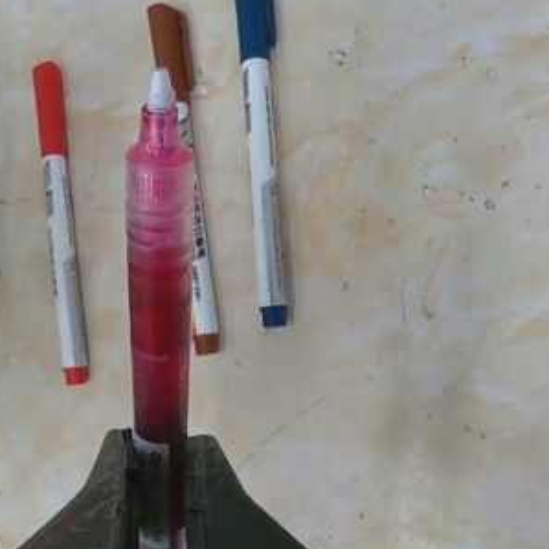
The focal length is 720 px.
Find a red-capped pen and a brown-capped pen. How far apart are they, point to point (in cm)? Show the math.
Red-capped pen: pixel (59, 246), depth: about 30.7 cm
Brown-capped pen: pixel (171, 44), depth: about 28.4 cm
Difference across the image: about 9.1 cm
Depth difference = 30.7 - 28.4 = 2.3 cm
Straight-line distance = sqrt(difference across the image^2 + depth difference^2) = sqrt(9.1^2 + 2.3^2) = 9.4 cm
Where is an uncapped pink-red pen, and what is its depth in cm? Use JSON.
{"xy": [158, 246], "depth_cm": 10.3}
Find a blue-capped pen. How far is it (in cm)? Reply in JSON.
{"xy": [257, 136], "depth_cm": 26.4}
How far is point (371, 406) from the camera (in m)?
0.253
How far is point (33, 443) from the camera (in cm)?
32.7
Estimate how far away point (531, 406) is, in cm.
22.9
